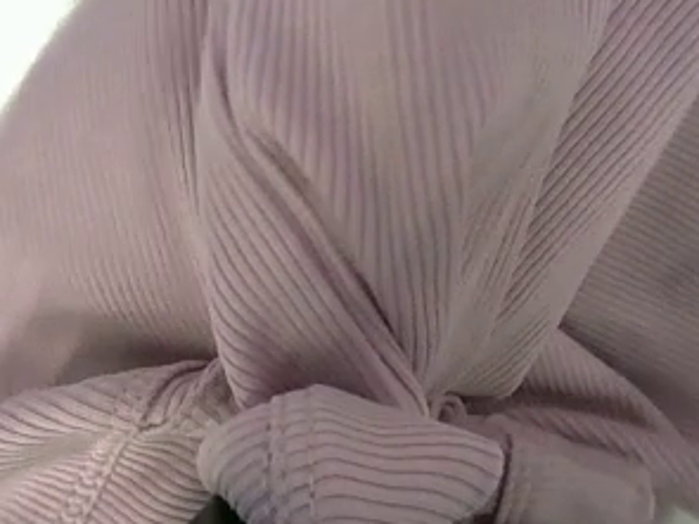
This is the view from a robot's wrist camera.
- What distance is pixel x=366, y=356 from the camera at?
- 4.6 inches
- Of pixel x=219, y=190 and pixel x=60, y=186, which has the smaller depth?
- pixel x=219, y=190
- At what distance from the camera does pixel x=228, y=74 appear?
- 4.8 inches
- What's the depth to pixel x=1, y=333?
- 6.0 inches
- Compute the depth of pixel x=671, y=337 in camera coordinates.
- 6.2 inches
